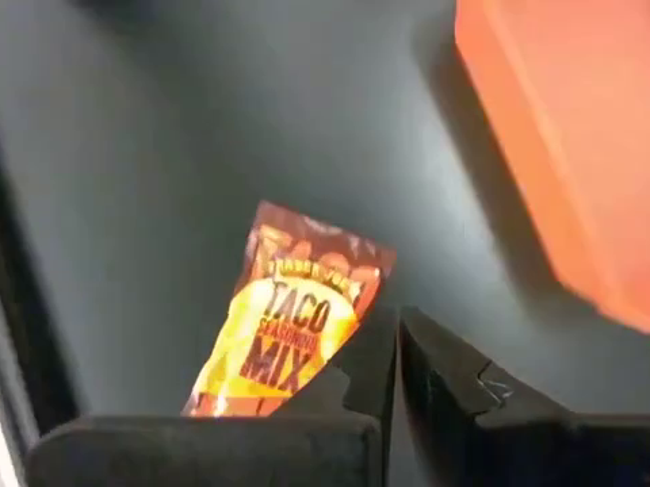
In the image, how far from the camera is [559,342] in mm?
225

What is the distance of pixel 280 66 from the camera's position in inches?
9.49

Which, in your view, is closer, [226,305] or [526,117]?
[526,117]

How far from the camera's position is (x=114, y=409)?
0.247m

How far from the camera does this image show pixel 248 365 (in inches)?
8.94

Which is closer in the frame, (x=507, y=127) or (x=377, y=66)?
(x=507, y=127)

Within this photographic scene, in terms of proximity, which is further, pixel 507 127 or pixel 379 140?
pixel 379 140

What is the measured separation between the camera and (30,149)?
25.4cm

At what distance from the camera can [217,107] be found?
0.244 metres

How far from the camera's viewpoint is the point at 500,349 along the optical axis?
22.8 centimetres

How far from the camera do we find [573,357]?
0.224 metres

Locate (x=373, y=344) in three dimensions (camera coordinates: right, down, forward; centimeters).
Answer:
(0.9, 1.9, 8.1)

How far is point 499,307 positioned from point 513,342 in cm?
2.1

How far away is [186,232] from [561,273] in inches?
7.89

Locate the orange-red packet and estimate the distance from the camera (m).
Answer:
[283, 325], 0.228 m

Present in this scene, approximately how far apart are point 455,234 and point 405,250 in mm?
28

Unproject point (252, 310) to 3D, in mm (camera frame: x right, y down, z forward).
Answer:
(-37, 35, 231)
